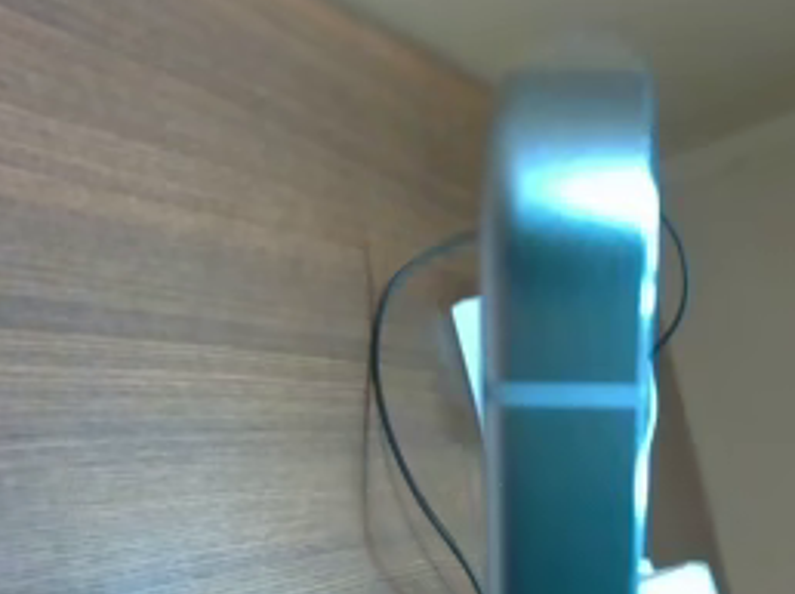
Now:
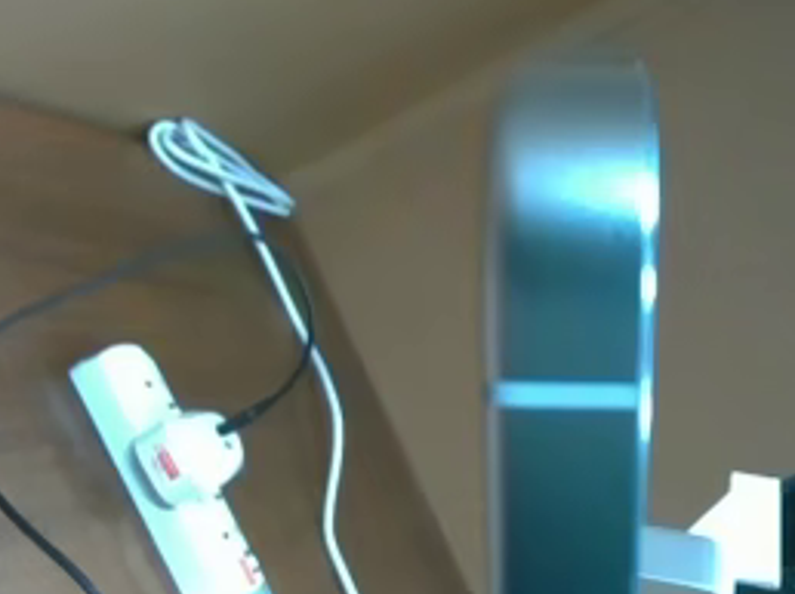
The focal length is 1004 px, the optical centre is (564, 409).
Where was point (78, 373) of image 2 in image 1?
[458, 310]
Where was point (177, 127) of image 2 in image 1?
hidden
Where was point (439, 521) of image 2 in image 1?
[715, 528]
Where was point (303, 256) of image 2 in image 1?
hidden
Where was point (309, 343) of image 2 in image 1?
hidden
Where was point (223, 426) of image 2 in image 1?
hidden
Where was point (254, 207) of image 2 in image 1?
hidden
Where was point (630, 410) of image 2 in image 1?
moved
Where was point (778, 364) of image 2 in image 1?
out of view
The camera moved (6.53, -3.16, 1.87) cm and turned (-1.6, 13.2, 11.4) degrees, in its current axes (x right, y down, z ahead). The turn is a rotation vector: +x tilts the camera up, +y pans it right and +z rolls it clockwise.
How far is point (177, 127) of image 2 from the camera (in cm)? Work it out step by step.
In image 1: hidden, so can't triangulate
Depth: about 81.6 cm
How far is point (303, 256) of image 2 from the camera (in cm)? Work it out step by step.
In image 1: hidden, so can't triangulate
Depth: about 100.5 cm
